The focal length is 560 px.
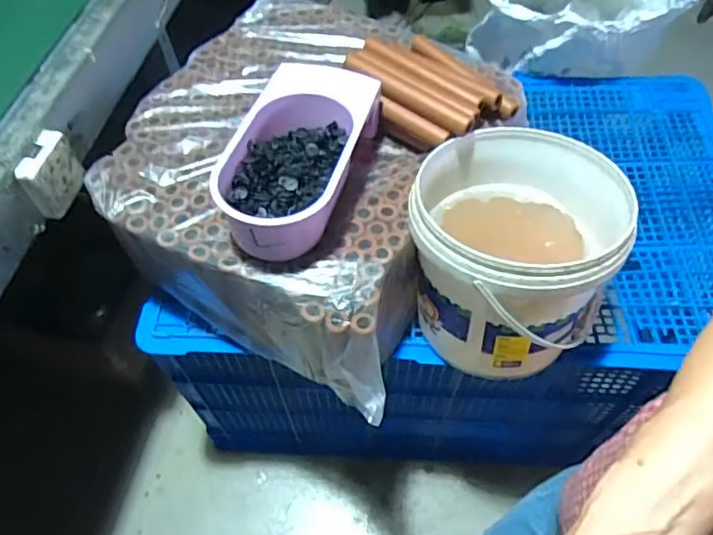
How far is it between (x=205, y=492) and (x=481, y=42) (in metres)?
1.16

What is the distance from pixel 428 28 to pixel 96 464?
177.8 cm

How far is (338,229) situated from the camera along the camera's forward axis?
2.326ft

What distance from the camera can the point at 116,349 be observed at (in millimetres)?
1180

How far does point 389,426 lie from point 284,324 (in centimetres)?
53.0

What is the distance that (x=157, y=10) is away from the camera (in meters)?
0.97

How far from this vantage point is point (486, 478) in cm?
130.4

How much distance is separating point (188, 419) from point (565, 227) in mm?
962

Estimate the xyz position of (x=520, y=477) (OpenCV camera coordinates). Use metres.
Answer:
(0.371, 0.476, 1.286)

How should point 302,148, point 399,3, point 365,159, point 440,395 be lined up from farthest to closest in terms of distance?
1. point 399,3
2. point 440,395
3. point 365,159
4. point 302,148

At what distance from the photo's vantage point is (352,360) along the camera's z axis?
675 millimetres

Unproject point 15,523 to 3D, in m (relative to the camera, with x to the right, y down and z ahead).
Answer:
(-0.689, 0.517, 1.120)

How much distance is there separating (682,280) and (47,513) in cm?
128.6

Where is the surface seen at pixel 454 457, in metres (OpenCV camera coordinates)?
(0.221, 0.428, 1.273)

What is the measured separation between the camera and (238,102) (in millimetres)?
860

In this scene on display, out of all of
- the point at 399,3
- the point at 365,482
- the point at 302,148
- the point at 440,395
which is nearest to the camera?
the point at 302,148

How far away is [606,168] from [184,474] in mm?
1076

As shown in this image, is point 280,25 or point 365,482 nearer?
point 280,25

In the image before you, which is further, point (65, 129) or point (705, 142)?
point (705, 142)

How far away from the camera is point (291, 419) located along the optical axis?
44.61 inches

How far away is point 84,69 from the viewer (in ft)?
2.66

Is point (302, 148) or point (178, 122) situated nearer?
point (302, 148)

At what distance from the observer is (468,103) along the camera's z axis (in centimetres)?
78.8
